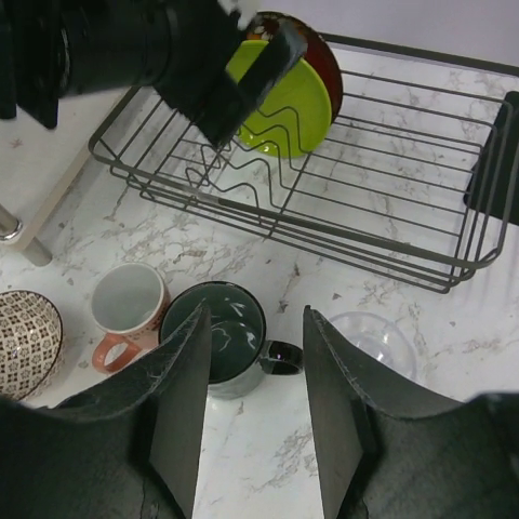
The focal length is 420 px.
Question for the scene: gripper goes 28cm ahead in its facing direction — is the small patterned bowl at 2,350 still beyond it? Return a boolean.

False

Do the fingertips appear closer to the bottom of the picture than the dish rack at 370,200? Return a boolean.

True

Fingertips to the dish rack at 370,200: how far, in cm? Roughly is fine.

39cm

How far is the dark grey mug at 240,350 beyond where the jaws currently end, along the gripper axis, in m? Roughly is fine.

0.12m

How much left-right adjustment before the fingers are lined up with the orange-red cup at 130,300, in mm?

122mm left

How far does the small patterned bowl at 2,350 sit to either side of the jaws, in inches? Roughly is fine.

10in left

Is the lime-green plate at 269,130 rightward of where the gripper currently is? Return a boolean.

True

